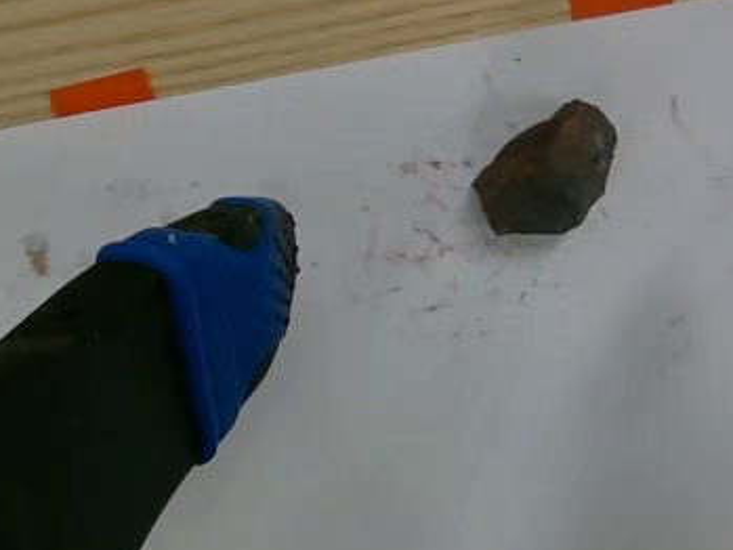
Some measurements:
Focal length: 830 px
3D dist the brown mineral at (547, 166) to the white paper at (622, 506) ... 0.08 m.
